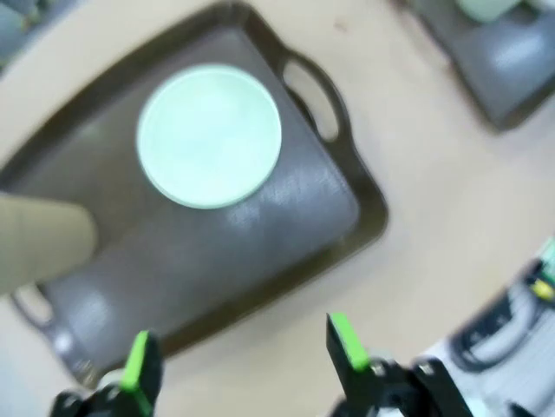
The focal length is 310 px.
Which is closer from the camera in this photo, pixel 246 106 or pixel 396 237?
pixel 246 106

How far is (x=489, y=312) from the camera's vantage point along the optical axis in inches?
16.88

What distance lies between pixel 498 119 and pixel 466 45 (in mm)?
95

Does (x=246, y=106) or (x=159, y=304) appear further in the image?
(x=159, y=304)

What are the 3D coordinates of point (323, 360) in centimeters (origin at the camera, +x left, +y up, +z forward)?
(-5.6, -15.2, 30.5)

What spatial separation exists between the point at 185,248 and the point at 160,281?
45 mm

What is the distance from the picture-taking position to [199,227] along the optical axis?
0.29 metres

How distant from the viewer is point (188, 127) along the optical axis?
25.0cm

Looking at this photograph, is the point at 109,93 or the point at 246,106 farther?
the point at 109,93

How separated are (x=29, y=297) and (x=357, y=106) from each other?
1.463 ft

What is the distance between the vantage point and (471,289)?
29.8 cm

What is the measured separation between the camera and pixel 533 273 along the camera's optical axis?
40.3 centimetres

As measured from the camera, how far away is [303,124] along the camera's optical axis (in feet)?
0.95

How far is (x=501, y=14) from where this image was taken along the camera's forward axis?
0.25 metres

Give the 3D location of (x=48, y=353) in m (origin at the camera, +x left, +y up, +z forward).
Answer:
(0.294, -0.182, 0.313)

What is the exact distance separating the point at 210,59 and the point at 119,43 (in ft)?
0.39

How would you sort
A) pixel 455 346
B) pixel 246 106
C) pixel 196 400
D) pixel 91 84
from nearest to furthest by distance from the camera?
pixel 246 106, pixel 91 84, pixel 196 400, pixel 455 346

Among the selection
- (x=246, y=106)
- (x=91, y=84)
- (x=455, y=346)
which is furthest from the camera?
(x=455, y=346)

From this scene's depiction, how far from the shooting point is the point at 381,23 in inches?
11.33

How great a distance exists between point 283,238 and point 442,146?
19.4 cm

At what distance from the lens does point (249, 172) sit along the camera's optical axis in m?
0.24

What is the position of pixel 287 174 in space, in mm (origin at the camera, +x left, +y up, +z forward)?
(-16, 39, 291)

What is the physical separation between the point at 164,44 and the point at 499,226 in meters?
0.42
